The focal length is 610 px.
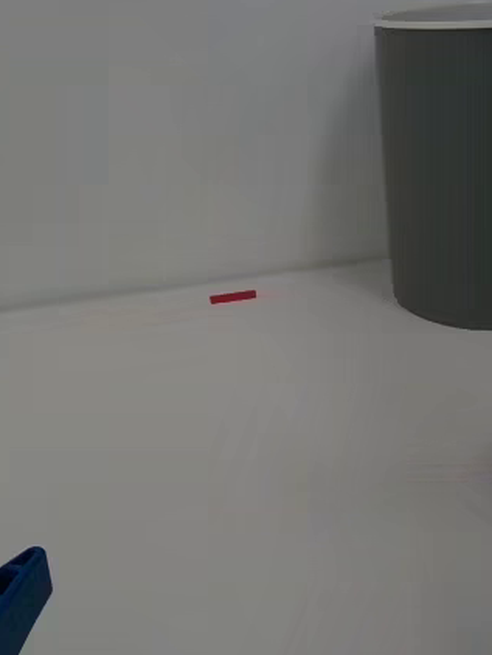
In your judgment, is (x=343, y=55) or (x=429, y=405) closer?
(x=429, y=405)

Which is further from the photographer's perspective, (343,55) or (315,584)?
(343,55)

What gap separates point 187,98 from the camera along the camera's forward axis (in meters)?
0.558

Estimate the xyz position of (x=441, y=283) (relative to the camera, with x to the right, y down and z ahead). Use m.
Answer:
(0.161, -0.036, 0.498)

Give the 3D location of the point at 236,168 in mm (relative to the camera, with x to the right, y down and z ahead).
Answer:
(-8, -148, 589)

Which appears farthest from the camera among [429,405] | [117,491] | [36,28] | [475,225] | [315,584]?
[36,28]

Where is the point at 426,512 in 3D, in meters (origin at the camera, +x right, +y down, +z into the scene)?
(0.102, 0.104, 0.331)

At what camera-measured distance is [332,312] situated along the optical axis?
0.557m

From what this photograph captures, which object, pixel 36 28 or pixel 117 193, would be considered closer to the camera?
pixel 36 28

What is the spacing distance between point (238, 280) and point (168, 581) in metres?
0.377

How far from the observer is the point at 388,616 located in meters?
0.276

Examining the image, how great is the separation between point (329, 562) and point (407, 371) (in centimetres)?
19.2

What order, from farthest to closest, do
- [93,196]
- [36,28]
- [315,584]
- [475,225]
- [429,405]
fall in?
[93,196]
[36,28]
[475,225]
[429,405]
[315,584]

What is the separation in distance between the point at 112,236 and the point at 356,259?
9.74 inches

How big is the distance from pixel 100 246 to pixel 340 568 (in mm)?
414

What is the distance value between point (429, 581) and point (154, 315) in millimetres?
373

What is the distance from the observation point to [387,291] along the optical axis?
0.585 meters

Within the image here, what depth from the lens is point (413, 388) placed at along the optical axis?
1.436ft

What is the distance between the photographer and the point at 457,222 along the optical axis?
464 millimetres

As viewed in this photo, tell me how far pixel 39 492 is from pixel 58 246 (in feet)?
0.961

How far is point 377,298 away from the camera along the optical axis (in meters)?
0.571

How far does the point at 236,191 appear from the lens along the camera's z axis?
0.599m

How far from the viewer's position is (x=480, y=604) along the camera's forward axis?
0.275 m
